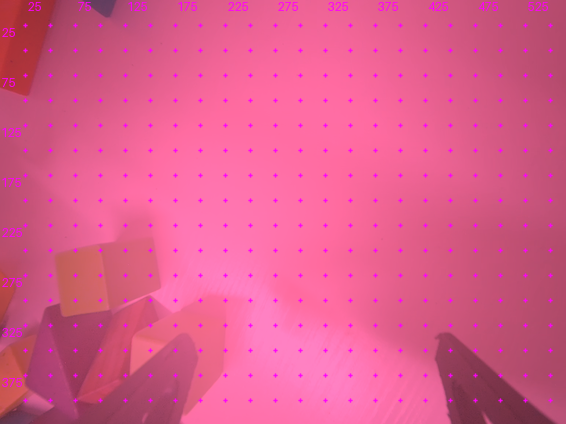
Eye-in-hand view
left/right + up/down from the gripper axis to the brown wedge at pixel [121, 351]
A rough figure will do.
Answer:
left 0.09 meters, down 0.03 meters
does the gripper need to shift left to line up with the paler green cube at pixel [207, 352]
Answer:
yes
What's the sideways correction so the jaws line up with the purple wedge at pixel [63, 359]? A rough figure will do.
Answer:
left 0.12 meters
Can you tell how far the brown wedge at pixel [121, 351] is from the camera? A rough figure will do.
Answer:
0.12 meters
